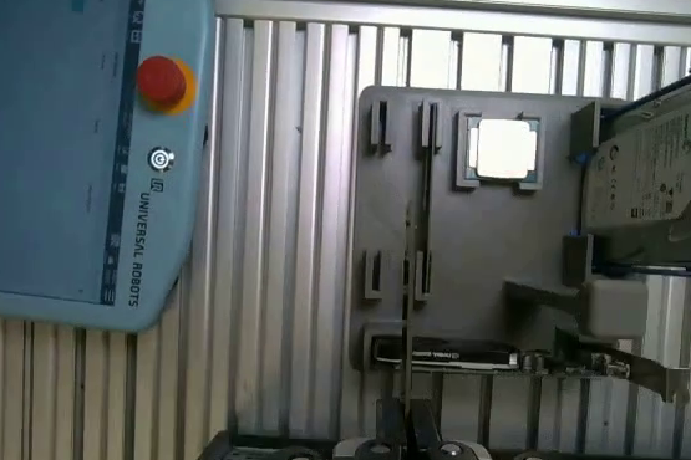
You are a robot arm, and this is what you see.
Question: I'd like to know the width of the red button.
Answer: 3 cm

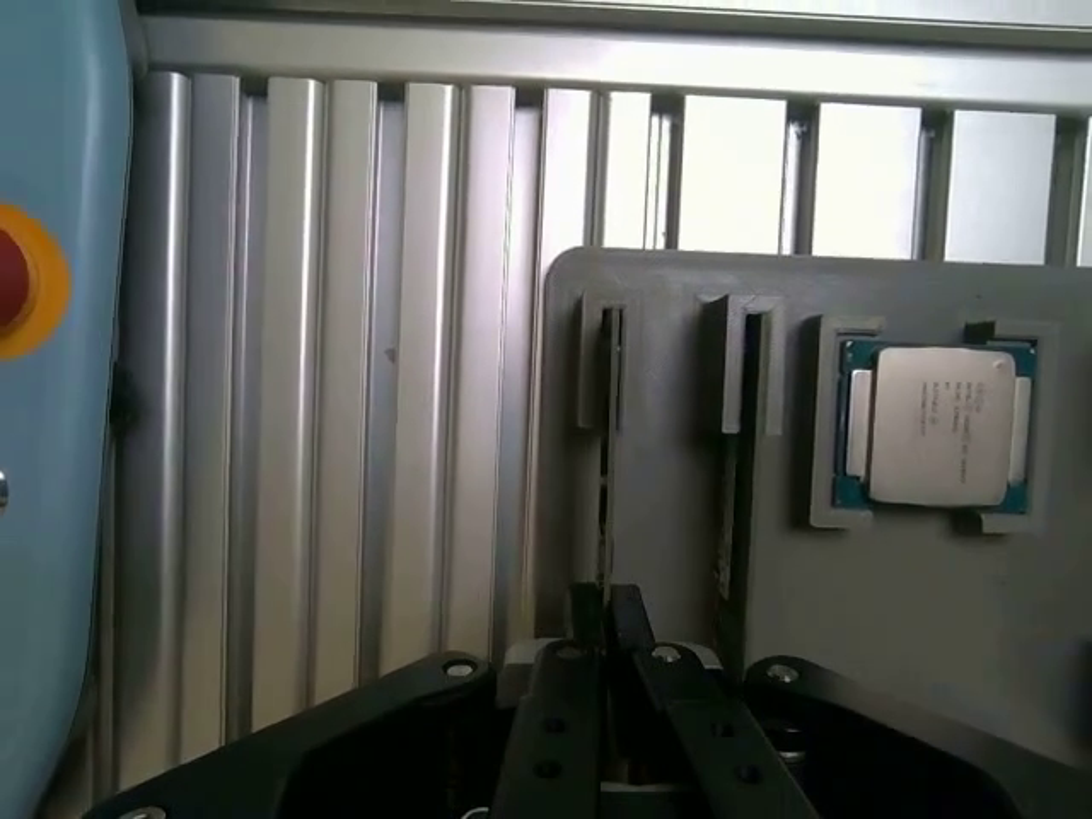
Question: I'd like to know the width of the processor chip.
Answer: 4 cm

